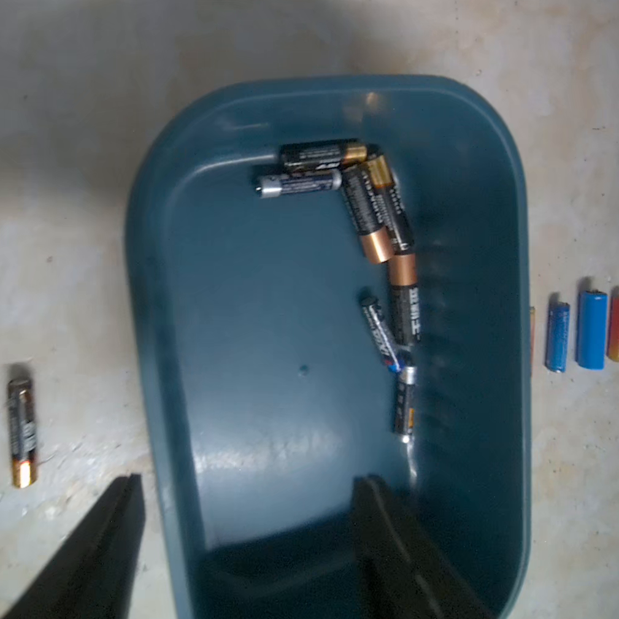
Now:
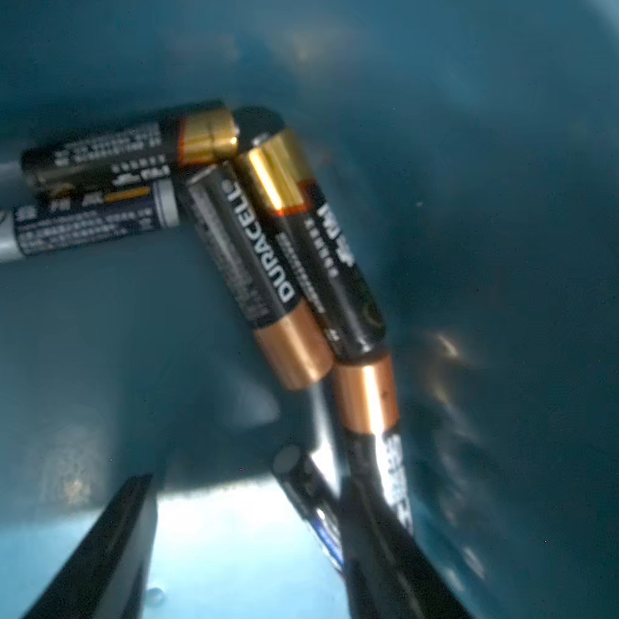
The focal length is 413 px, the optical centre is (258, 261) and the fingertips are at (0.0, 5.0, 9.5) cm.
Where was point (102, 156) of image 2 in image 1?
[316, 156]
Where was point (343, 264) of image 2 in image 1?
[402, 210]
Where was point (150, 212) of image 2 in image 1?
[330, 181]
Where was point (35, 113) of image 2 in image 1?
[290, 133]
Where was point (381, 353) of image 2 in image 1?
[411, 251]
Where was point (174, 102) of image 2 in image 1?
[341, 137]
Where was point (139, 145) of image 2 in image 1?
[331, 153]
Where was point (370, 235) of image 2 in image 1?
[411, 199]
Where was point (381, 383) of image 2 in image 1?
[410, 263]
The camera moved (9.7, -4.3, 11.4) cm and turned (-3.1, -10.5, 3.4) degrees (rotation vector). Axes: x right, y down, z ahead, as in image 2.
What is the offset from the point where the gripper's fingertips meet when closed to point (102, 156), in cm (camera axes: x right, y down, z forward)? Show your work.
Match in image 1: (316, 156)
Lens distortion: small
Without the rotation = (316, 156) rotated by (3.1, 10.5, -3.4) degrees = (390, 121)
Disparity in x = 390 - 102 = 288 px
Pixels from centre = 390 - 258 = 132 px
Depth = (focal length * move right - pixels from centre * move ahead) / disparity = (413 * 9.7 - 132 * 11.4) / 288 = (4006.1 - 1504.8) / 288 = 2501.3 / 288 = 8.7 cm
Right of the camera = (x - centre x) * depth / focal length = (102 - 258) * 8.7 / 413 = -3.3 cm
Down from the camera = (y - centre y) * depth / focal length = (156 - 261) * 8.7 / 413 = -2.2 cm
From the fingertips = (right, down, depth) - fingertips = (-3.3, -2.2, 8.7) - (0.0, 5.0, 9.5) = (-3.3, -7.2, -0.8) cm
If I closed now, would that point be between the fingertips? no
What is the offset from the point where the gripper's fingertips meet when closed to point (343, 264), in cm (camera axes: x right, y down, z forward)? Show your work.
Match in image 1: (402, 210)
Lens distortion: small
Without the rotation = (402, 210) rotated by (3.1, 10.5, -3.4) degrees = (491, 170)
Disparity in x = 491 - 343 = 148 px
Pixels from centre = 491 - 258 = 233 px
Depth = (focal length * move right - pixels from centre * move ahead) / disparity = (413 * 9.7 - 233 * 11.4) / 148 = (4006.1 - 2656.2) / 148 = 1349.9 / 148 = 9.1 cm
Right of the camera = (x - centre x) * depth / focal length = (343 - 258) * 9.1 / 413 = 1.9 cm
Down from the camera = (y - centre y) * depth / focal length = (264 - 261) * 9.1 / 413 = 0.1 cm
From the fingertips = (right, down, depth) - fingertips = (1.9, 0.1, 9.1) - (0.0, 5.0, 9.5) = (1.9, -4.9, -0.4) cm
If I closed now, would that point be between the fingertips? no
